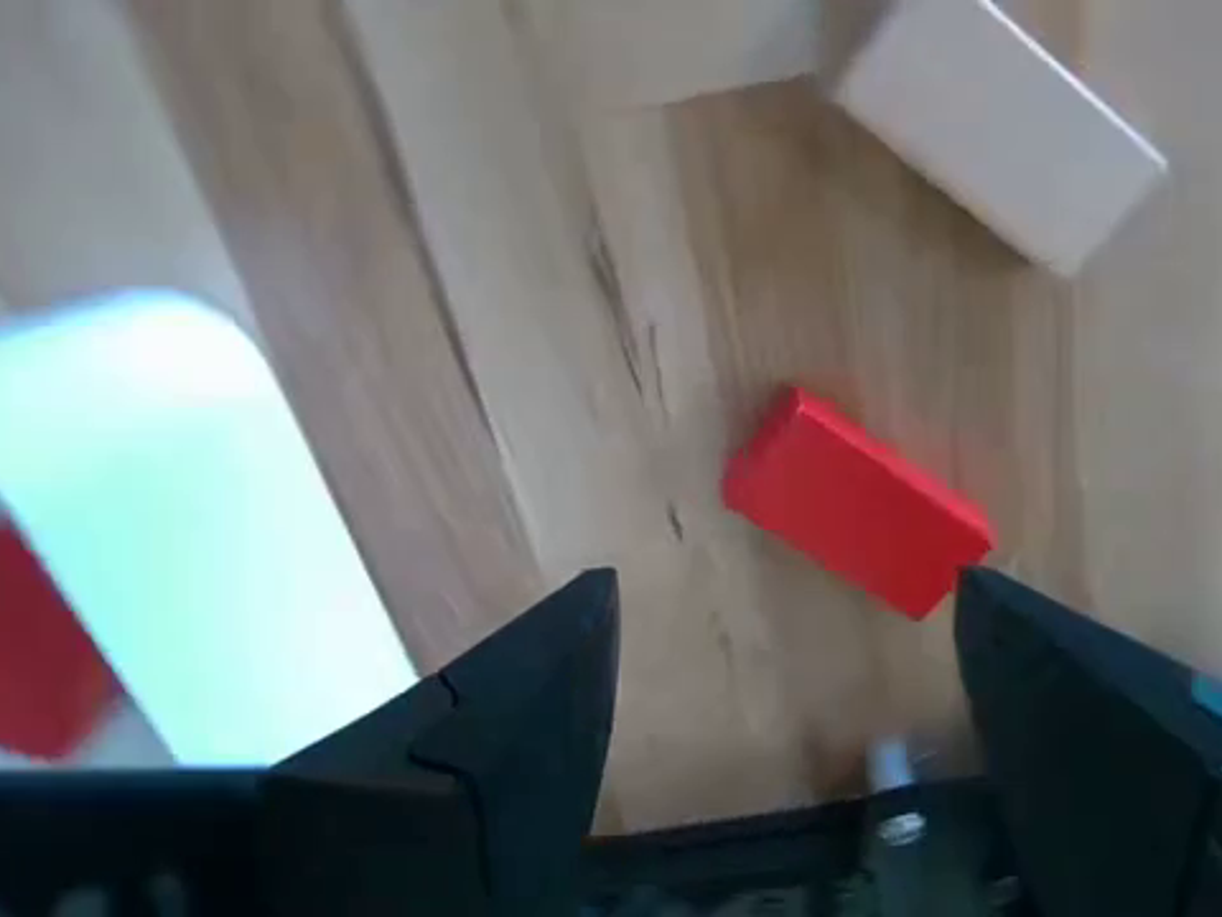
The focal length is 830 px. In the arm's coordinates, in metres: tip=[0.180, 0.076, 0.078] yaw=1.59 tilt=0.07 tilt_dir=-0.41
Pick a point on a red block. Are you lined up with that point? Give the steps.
Red block: at (831, 492)
Going straight down, the gripper lands at: (775, 372)
Gap right in the image ≈ 0.014 m
Gap up in the image ≈ -0.025 m
Image right, in the arm's axes = (cos(yaw), sin(yaw)) = (cos(1.59), sin(1.59)) = (-0.019, 1.000)
Image up, in the arm's axes = (-sin(yaw), cos(yaw)) = (-1.000, -0.019)
Move = gap right × image right + gap up × image up = 0.014 × (-0.019, 1.000) + (-0.025) × (-1.000, -0.019) = (0.025, 0.014) m
Goal = tip + move = (0.180, 0.076) + (0.025, 0.014) = (0.205, 0.090) m
Distance to move = √(0.025² + 0.014²) = 0.029 m
Lined up (within 0.02 m)? 0.029 ≥ 0.02, so no
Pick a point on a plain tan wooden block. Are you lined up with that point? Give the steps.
Plain tan wooden block: at (953, 87)
Going straight down, the gripper lands at: (775, 372)
Gap right in the image ≈ 0.032 m
Gap up in the image ≈ 0.061 m
Image right, in the arm's axes = (cos(yaw), sin(yaw)) = (cos(1.59), sin(1.59)) = (-0.019, 1.000)
Image up, in the arm's axes = (-sin(yaw), cos(yaw)) = (-1.000, -0.019)
Move = gap right × image right + gap up × image up = 0.032 × (-0.019, 1.000) + 0.061 × (-1.000, -0.019) = (-0.062, 0.031) m
Goal = tip + move = (0.180, 0.076) + (-0.062, 0.031) = (0.118, 0.107) m
Distance to move = √((-0.062)² + 0.031²) = 0.069 m
Lined up (within 0.02 m)? 0.069 ≥ 0.02, so no
